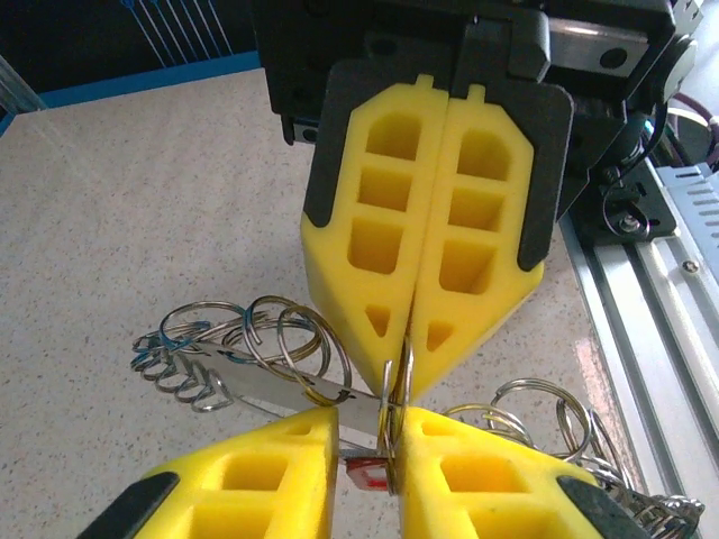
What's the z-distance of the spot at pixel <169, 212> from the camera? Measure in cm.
46.3 cm
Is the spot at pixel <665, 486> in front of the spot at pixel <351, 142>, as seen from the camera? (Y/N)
N
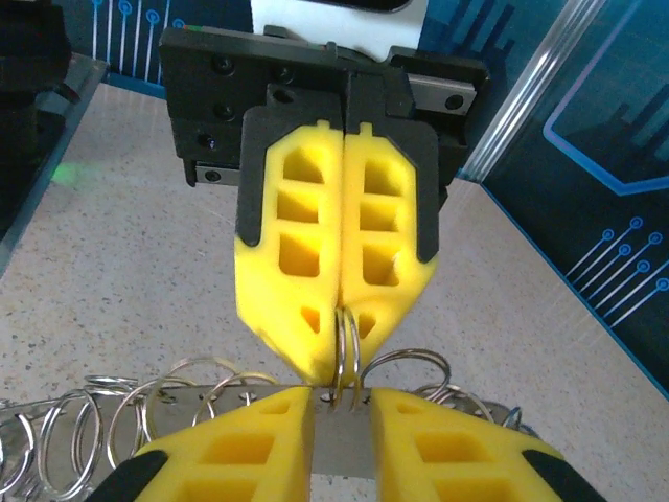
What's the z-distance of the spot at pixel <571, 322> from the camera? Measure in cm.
56.0 cm
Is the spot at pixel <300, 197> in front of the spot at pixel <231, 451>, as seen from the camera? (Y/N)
N
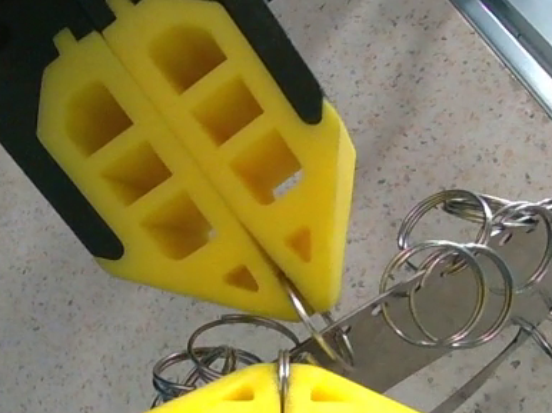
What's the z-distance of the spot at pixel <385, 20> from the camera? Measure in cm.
31.3 cm
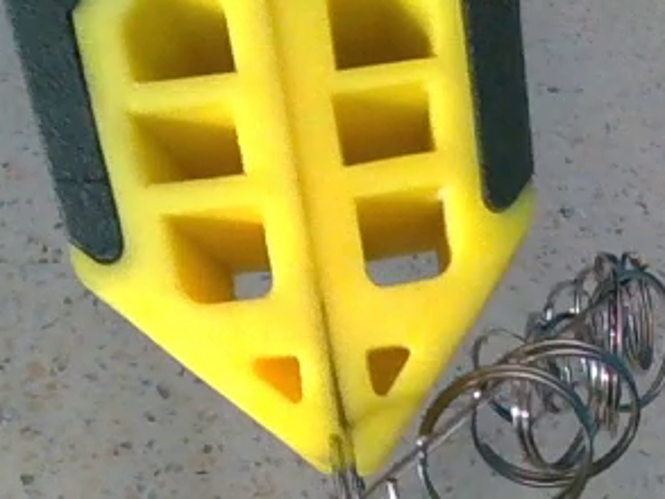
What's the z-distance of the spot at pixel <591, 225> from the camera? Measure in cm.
31.4 cm
